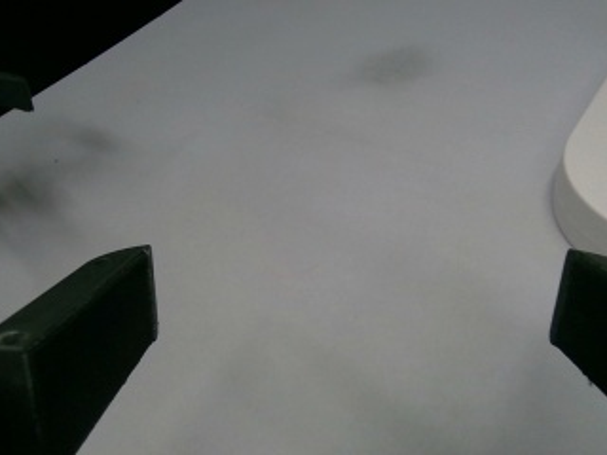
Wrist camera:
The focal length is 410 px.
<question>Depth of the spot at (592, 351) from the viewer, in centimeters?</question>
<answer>Approximately 8.0 cm.</answer>
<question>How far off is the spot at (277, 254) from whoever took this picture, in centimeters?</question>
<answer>23.1 cm, roughly.</answer>
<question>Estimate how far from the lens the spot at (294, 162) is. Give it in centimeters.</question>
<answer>Depth: 27.9 cm.</answer>
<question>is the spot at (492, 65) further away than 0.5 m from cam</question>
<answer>no</answer>
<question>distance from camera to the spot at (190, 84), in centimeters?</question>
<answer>Somewhere near 40.6 cm.</answer>
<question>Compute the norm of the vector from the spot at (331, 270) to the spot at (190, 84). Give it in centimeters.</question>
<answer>It's about 28.1 cm.</answer>
